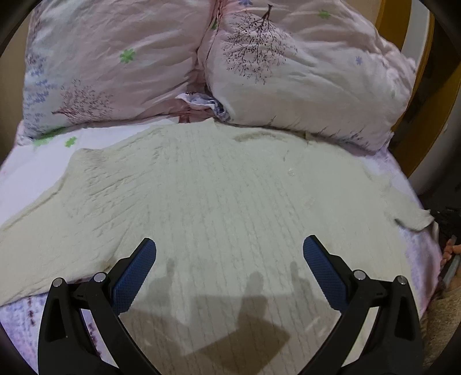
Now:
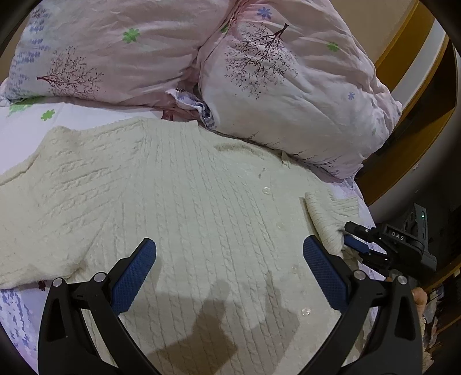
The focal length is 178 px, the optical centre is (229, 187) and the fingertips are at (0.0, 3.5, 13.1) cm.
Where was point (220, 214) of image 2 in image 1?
[244, 200]
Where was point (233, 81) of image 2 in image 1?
[236, 72]
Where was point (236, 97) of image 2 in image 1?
[244, 86]
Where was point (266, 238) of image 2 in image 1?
[295, 219]
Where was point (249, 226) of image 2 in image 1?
[275, 209]
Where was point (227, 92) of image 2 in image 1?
[234, 83]
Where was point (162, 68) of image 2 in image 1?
[167, 76]
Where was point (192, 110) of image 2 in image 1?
[207, 109]
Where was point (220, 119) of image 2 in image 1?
[234, 111]
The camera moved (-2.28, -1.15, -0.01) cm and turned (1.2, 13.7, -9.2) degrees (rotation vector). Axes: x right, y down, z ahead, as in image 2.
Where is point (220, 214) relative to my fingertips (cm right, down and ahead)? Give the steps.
Same point in image 1: (244, 200)
Lens distortion: small
Without the rotation = (244, 200) rotated by (-1.2, -13.7, 9.2) degrees = (199, 203)
Disparity in x = 199 - 220 = -21 px
Pixels from centre = 199 - 229 = -30 px
Depth = (focal length * move right - pixels from centre * move ahead) / disparity = (178 * (-2.28) - (-30) * (-0.01)) / (-21) = (-405.84 - 0.3) / (-21) = -406.14 / (-21) = 19.3 cm
Right of the camera = (x - centre x) * depth / focal length = (220 - 229) * 19.3 / 178 = -1.0 cm
Down from the camera = (y - centre y) * depth / focal length = (214 - 187) * 19.3 / 178 = 2.9 cm
Offset = (right, down, depth) - fingertips = (-1.0, 2.9, 19.3) - (0.0, 3.5, 13.1) = (-1.0, -0.6, 6.2) cm
Would closing now pinch that exact spot? no
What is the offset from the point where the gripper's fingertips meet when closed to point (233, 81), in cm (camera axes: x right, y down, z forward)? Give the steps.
Same point in image 1: (236, 72)
Lens distortion: too large to triangulate
Depth by eye ≈ 23.9 cm
Right of the camera ≈ 0.6 cm
Down from the camera ≈ -16.2 cm
Offset = (right, down, depth) - fingertips = (0.6, -16.2, 23.9) - (0.0, 3.5, 13.1) = (0.6, -19.7, 10.8) cm
Would closing now pinch that exact spot? no
